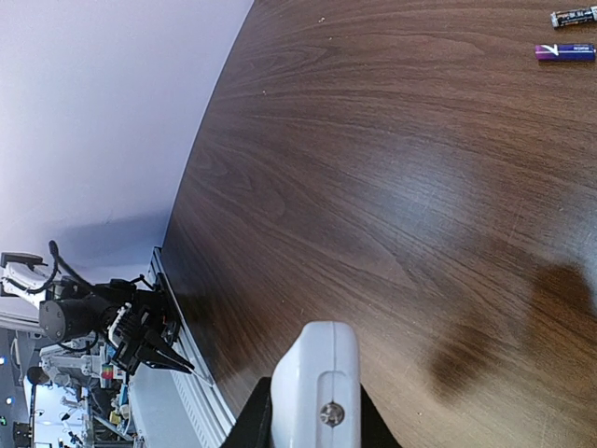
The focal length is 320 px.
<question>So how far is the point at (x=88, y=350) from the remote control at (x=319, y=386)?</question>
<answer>About 1.564 m</answer>
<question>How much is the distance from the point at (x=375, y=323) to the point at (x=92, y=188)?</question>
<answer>About 0.694 m</answer>
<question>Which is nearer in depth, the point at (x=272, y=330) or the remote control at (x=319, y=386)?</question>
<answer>The remote control at (x=319, y=386)</answer>
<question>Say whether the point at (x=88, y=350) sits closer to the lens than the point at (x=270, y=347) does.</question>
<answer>No</answer>
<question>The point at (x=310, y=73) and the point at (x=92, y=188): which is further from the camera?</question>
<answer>The point at (x=92, y=188)</answer>
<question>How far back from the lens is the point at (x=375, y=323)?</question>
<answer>About 0.229 m</answer>
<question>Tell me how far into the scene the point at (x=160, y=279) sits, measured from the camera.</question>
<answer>About 0.649 m</answer>
